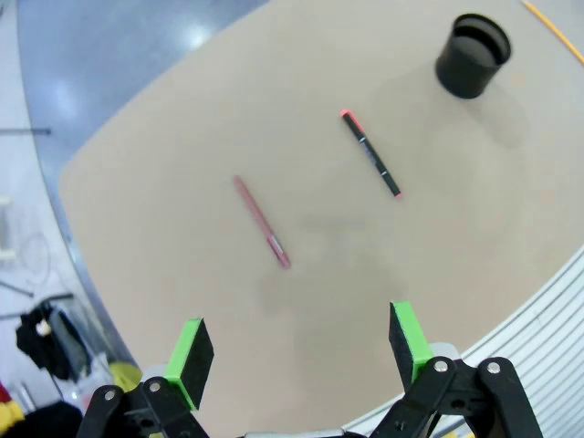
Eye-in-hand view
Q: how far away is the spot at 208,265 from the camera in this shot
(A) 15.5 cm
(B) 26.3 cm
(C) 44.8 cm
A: C
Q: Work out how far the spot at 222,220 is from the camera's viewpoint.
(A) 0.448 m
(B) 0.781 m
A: A
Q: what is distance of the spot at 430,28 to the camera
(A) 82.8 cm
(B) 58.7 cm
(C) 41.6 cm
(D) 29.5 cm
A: C
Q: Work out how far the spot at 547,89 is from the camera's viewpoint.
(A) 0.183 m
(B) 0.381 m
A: B
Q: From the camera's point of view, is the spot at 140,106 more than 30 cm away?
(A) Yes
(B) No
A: A
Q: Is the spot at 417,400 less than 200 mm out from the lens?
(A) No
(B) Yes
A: B
